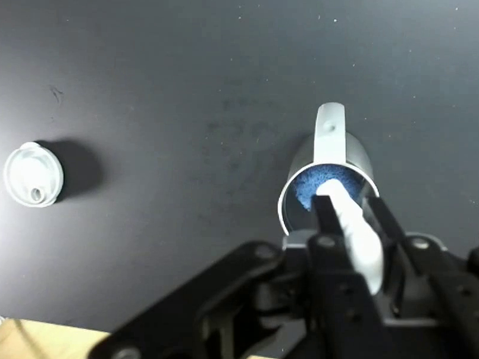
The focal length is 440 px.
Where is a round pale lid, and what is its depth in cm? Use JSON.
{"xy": [33, 175], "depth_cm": 62.6}
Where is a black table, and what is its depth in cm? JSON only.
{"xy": [174, 68], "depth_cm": 58.3}
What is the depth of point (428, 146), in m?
0.561
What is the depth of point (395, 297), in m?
0.133
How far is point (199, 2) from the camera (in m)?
0.562
